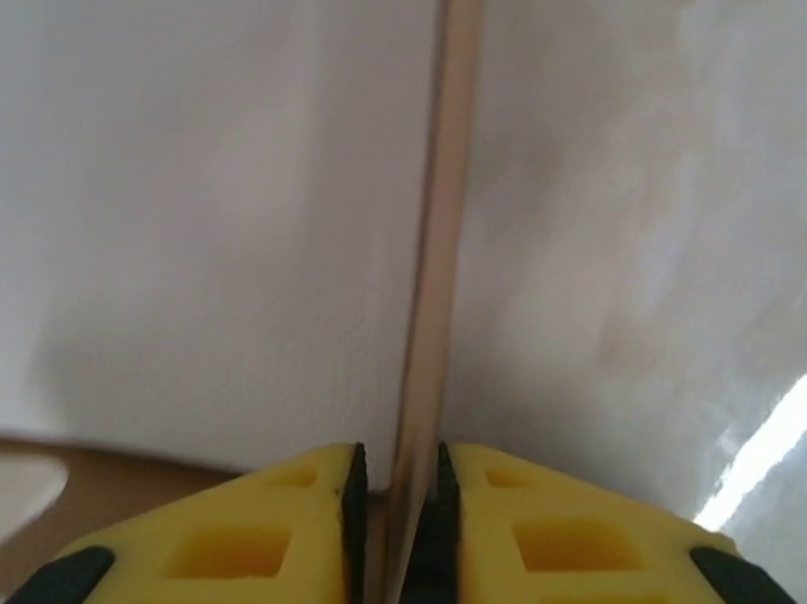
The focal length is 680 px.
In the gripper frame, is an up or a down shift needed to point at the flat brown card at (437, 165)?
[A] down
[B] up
B
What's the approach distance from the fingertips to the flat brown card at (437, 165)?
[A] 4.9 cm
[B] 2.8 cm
A
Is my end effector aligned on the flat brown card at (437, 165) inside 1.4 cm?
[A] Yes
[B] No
B
